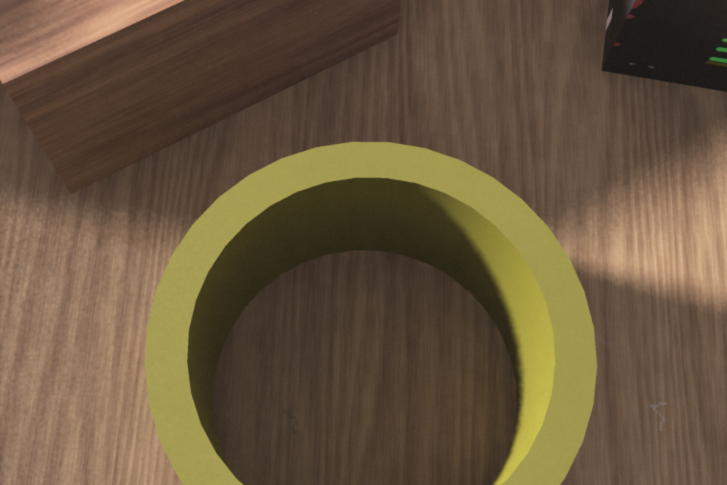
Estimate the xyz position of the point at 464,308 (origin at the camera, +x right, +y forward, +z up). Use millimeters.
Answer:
(26, 269, -17)

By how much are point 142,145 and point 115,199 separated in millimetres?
16

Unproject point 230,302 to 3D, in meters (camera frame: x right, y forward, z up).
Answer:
(-0.032, 0.251, -0.014)

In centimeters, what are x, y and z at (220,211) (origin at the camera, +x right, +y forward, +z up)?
(-3.1, 22.5, 0.7)

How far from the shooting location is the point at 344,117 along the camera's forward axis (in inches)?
11.28

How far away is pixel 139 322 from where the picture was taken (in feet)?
0.871

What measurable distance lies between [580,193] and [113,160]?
12.4cm

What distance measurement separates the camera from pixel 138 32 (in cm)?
22.9

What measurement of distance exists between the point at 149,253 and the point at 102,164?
0.086ft

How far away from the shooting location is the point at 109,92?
244 millimetres

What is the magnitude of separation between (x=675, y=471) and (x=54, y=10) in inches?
7.14

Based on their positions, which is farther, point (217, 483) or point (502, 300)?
point (502, 300)

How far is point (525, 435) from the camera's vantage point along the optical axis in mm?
234

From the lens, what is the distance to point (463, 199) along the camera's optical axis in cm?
22.7

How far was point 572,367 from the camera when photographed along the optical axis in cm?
21.5

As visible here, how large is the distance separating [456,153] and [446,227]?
0.147ft

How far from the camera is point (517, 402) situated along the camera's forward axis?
0.260 metres

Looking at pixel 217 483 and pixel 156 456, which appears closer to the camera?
pixel 217 483

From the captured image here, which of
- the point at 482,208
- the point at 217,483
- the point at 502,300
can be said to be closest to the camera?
the point at 217,483

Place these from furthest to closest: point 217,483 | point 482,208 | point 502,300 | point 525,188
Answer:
point 525,188, point 502,300, point 482,208, point 217,483

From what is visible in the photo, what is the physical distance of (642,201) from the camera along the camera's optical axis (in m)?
0.280

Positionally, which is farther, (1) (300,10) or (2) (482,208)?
(1) (300,10)

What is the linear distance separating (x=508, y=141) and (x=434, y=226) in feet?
0.165
